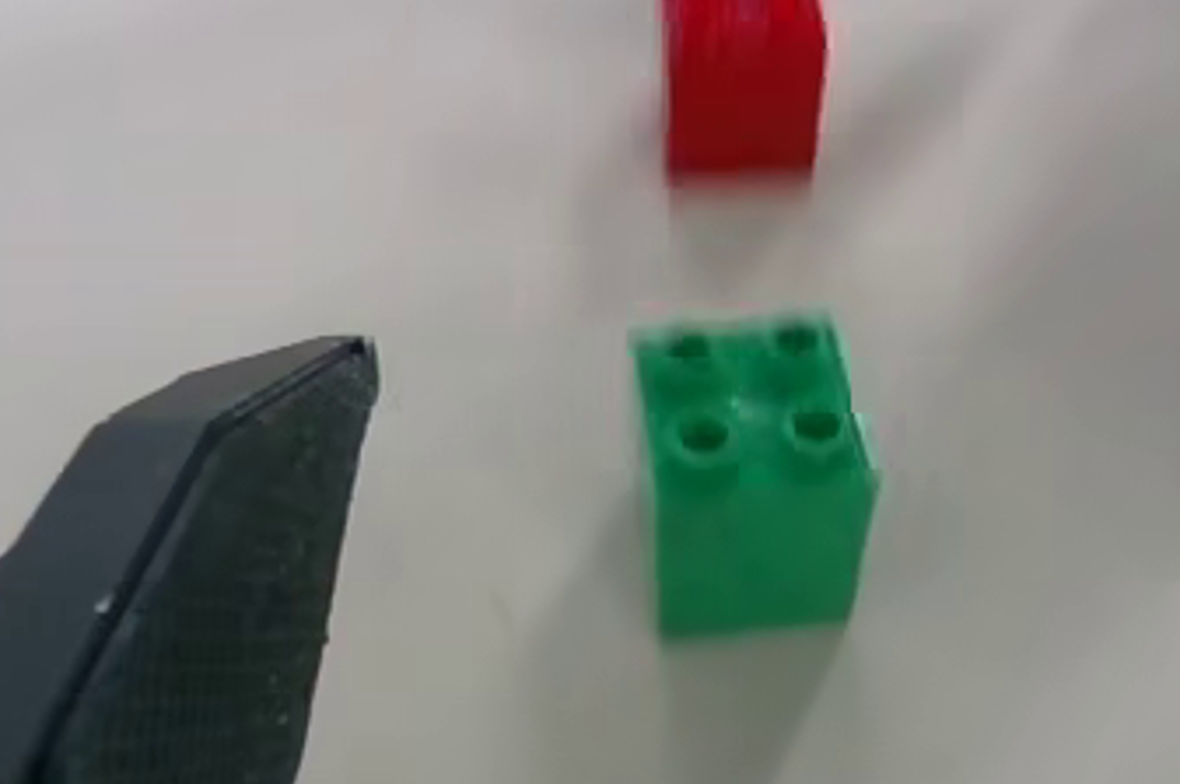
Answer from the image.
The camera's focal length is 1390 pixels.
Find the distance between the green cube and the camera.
It's 18.3 cm away.

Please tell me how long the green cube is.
Around 4.5 cm, longest side.

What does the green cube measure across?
Around 2.9 cm, I'd say.

